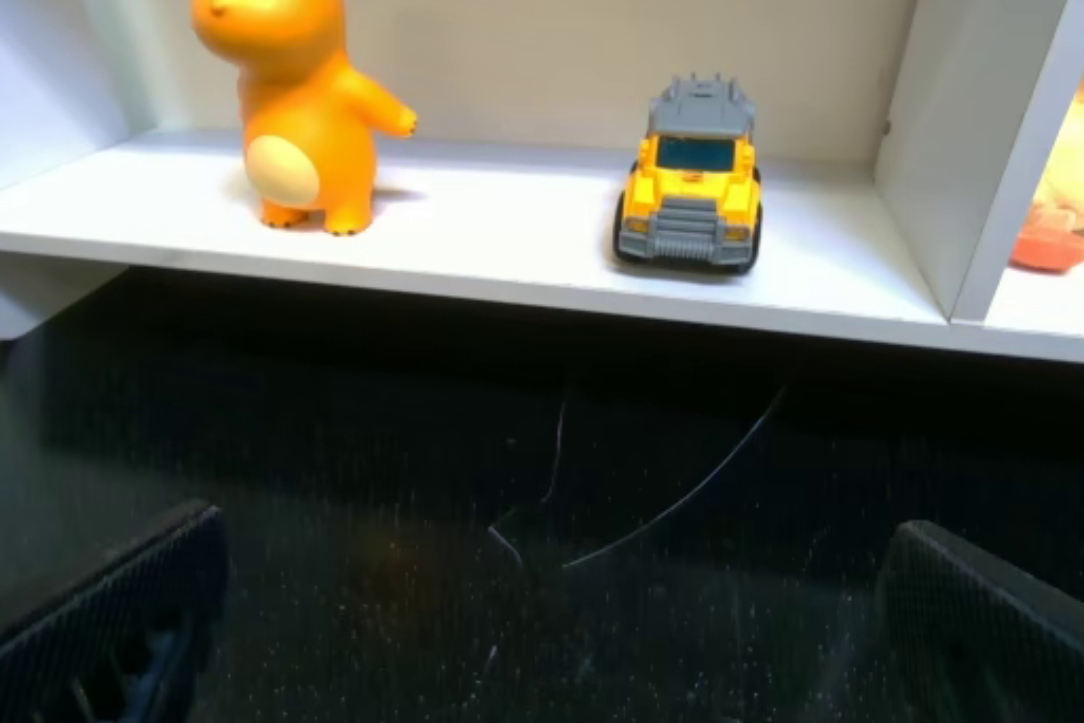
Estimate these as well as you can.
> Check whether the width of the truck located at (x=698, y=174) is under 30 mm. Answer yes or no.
no
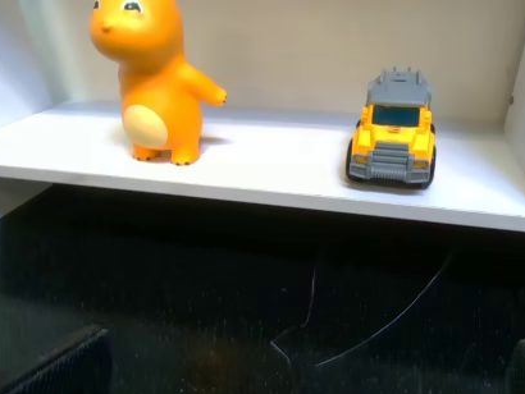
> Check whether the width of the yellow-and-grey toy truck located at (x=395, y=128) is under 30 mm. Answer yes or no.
no
